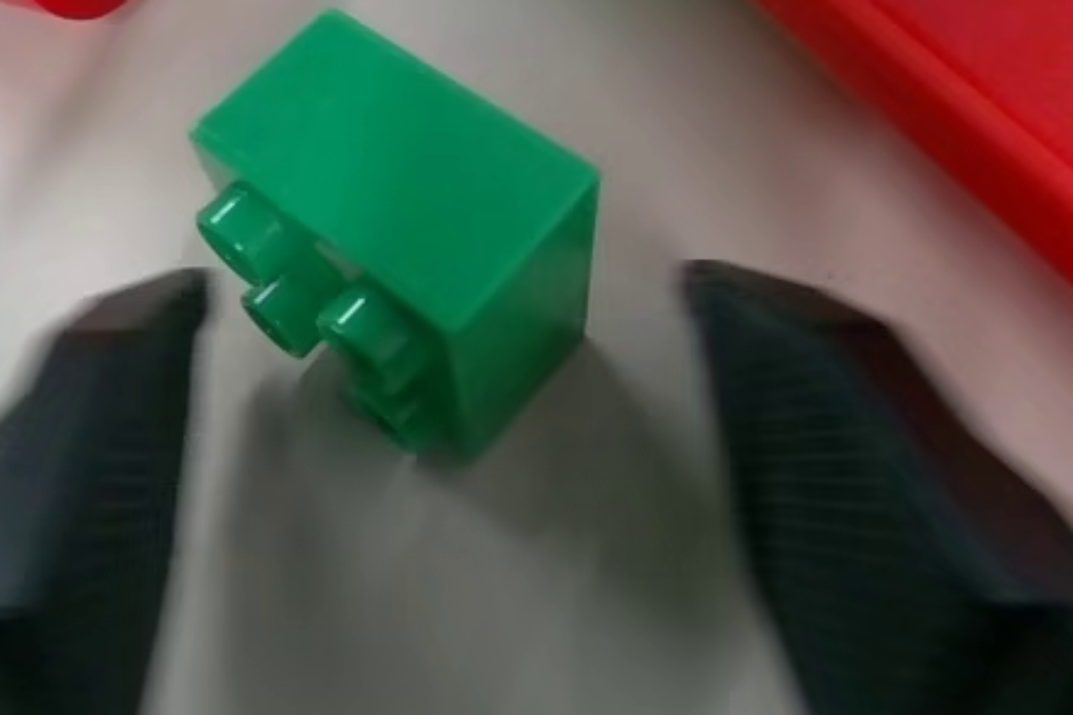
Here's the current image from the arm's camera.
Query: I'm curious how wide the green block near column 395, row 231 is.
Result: That'd be about 43 millimetres.
